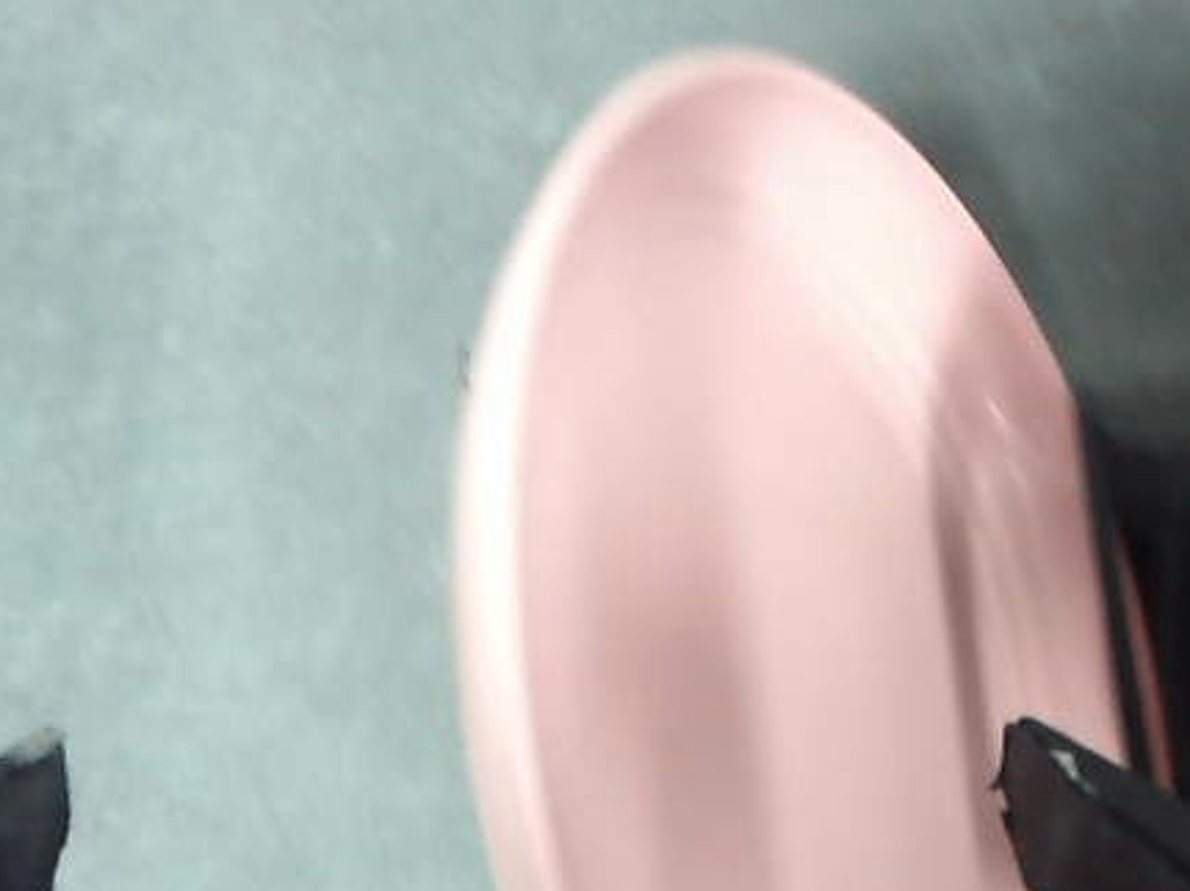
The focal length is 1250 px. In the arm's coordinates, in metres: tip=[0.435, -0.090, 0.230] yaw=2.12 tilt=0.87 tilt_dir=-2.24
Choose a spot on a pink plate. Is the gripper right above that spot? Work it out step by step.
Pink plate: at (779, 557)
Spot straight below the gripper: (785, 887)
Offset right in the picture ≈ 0.003 m
Offset up in the picture ≈ 0.058 m
Picture right, in the arm's axes = (cos(yaw), sin(yaw)) = (cos(2.12), sin(2.12)) = (-0.522, 0.853)
Picture up, in the arm's axes = (-sin(yaw), cos(yaw)) = (-0.853, -0.522)
Move = offset right × picture right + offset up × picture up = 0.003 × (-0.522, 0.853) + 0.058 × (-0.853, -0.522) = (-0.051, -0.028) m
Target = tip + move = (0.435, -0.090) + (-0.051, -0.028) = (0.384, -0.118) m
Distance to move = √((-0.051)² + (-0.028)²) = 0.058 m
Lined up (within 0.02 m)? 0.058 ≥ 0.02, so no
